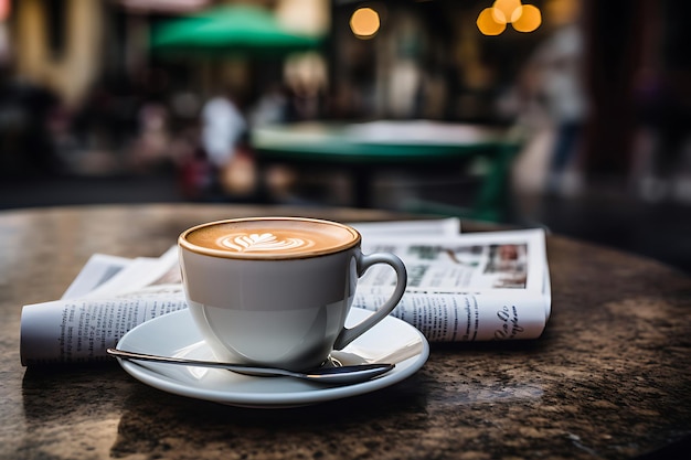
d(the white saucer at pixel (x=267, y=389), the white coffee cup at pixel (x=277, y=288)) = 5cm
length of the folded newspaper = 32cm
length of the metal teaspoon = 14cm
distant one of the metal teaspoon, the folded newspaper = the folded newspaper
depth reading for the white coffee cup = 56cm
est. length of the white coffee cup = 11cm
